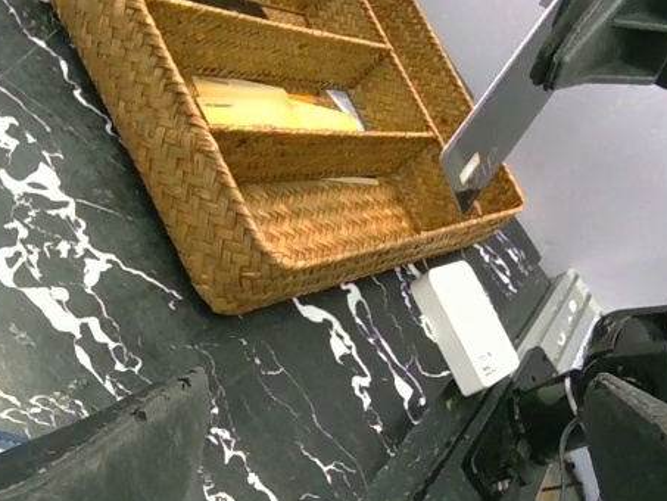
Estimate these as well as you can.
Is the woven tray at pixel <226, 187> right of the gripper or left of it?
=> left
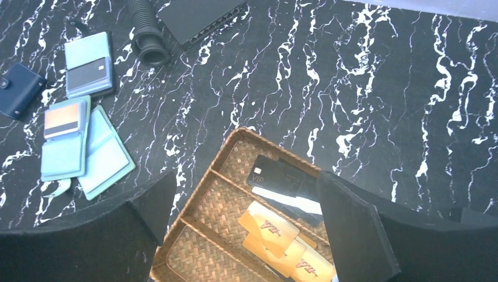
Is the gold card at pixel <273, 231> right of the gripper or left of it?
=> right
